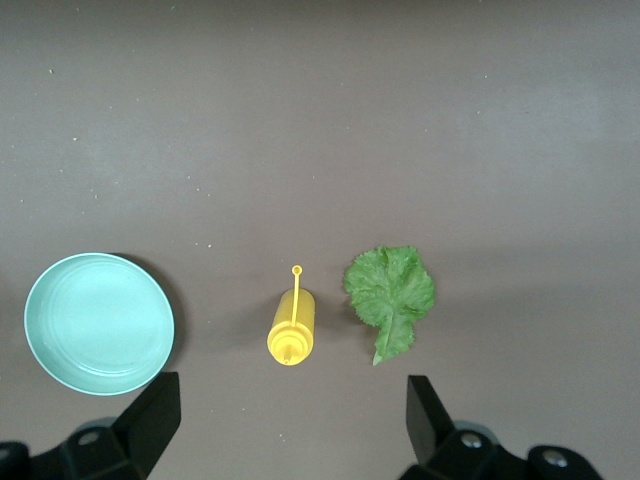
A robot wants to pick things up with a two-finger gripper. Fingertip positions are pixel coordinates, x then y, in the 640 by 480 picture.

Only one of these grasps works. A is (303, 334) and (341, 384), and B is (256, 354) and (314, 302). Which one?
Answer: B

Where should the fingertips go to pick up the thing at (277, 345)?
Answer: [[260, 330], [322, 340]]

